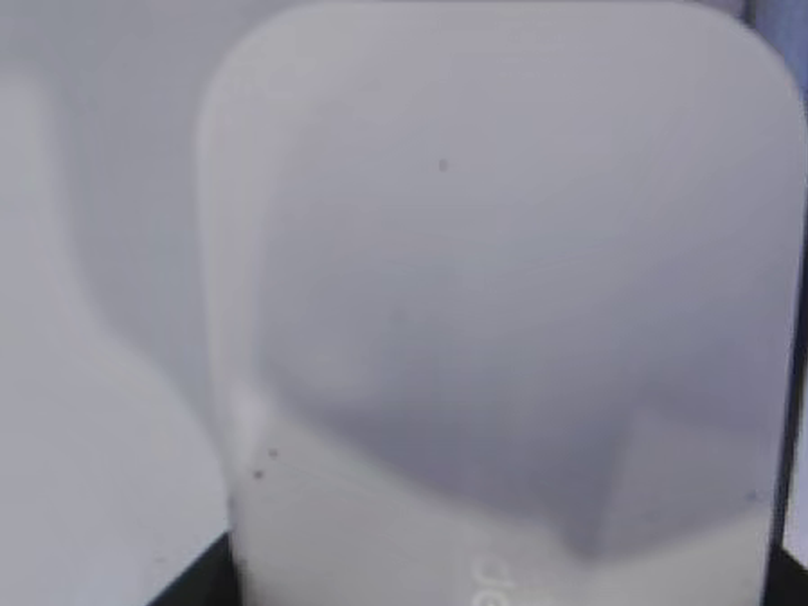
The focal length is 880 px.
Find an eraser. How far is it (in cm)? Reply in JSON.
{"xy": [497, 360], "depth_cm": 9.1}
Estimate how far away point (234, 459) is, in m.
0.097
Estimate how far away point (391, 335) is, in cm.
9.1
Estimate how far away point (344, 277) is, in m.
0.089
